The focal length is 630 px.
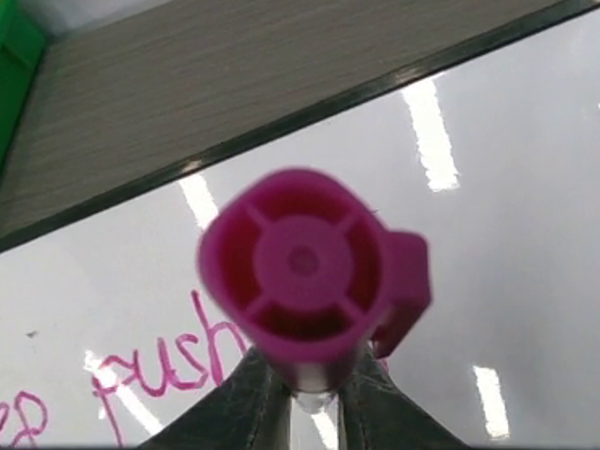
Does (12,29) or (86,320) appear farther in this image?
(12,29)

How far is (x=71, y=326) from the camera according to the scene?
243 mm

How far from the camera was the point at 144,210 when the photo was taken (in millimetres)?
223

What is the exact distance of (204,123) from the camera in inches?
20.20

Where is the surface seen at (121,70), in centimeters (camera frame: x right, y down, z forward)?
(-16.3, -14.1, 59.7)

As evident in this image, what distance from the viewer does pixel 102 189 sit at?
53.9 centimetres

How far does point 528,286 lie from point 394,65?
29.8 cm

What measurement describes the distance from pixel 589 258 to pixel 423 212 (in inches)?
1.89

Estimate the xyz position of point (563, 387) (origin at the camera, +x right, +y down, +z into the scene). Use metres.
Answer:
(0.076, 0.047, 0.176)

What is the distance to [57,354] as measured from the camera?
0.247 m

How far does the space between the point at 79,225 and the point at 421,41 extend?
297mm

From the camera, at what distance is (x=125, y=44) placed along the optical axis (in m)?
0.613

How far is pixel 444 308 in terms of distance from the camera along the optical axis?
0.615ft

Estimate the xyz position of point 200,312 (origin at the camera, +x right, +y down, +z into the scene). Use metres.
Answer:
(-0.034, 0.031, 0.221)

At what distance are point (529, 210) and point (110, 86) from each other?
0.498 m

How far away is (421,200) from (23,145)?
0.532 metres

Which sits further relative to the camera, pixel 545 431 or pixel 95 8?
pixel 95 8

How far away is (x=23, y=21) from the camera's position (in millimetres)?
653

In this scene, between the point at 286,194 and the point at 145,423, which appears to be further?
the point at 145,423

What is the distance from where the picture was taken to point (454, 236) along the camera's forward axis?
184 mm

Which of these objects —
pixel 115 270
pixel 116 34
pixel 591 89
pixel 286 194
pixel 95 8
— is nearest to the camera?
pixel 286 194

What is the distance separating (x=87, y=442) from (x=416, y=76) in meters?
0.186

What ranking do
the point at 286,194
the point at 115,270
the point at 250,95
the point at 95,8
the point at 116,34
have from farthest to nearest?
the point at 95,8 > the point at 116,34 > the point at 250,95 > the point at 115,270 > the point at 286,194
